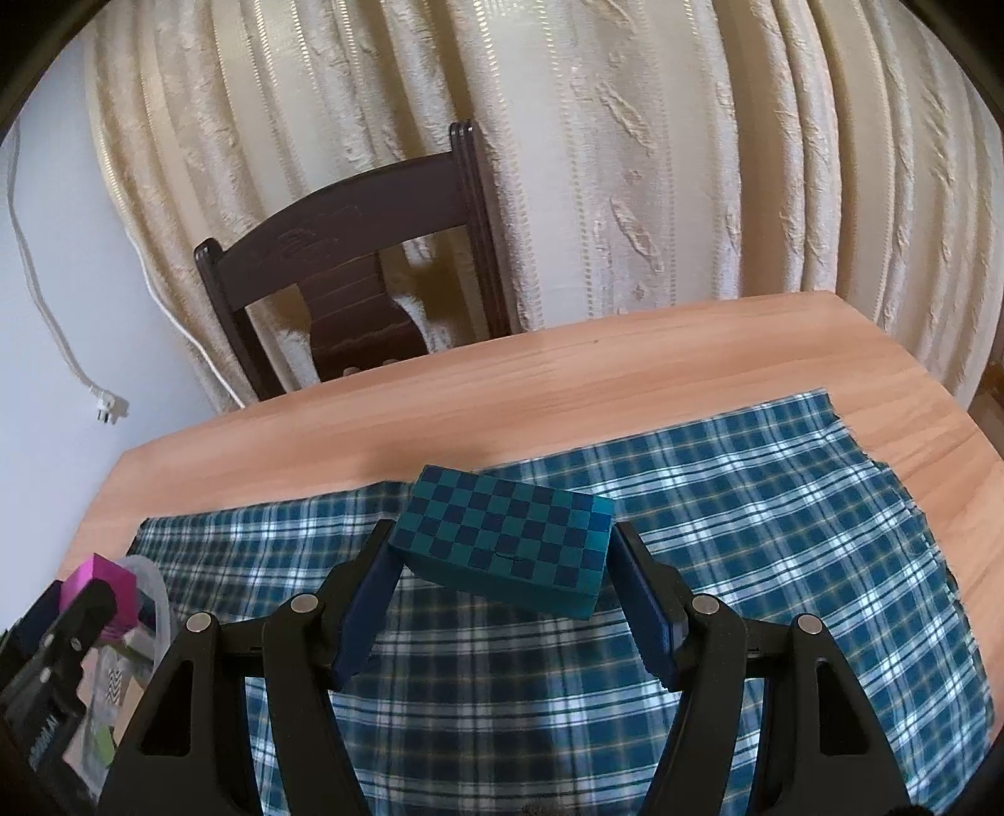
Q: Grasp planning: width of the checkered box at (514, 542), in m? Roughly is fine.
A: ~0.03 m
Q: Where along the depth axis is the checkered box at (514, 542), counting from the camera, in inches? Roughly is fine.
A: ~4 in
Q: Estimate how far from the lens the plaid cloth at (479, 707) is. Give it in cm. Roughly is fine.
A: ~13 cm
